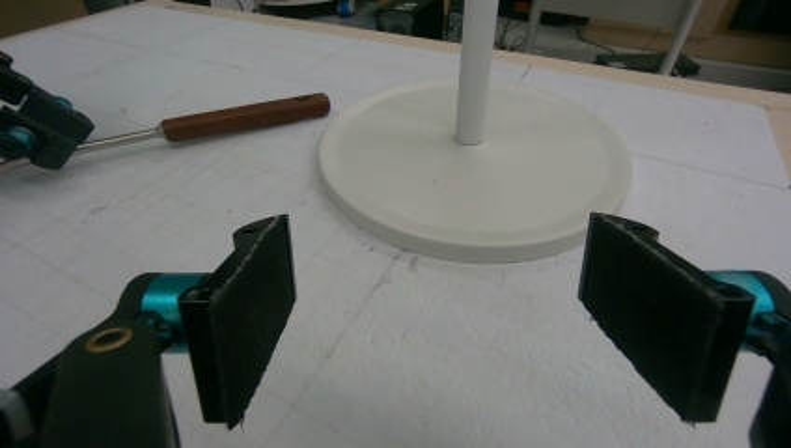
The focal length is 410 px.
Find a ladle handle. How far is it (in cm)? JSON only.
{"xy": [245, 116], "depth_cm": 30.1}
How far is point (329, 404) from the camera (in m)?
0.155
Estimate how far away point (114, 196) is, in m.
0.255
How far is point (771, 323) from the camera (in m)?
0.067
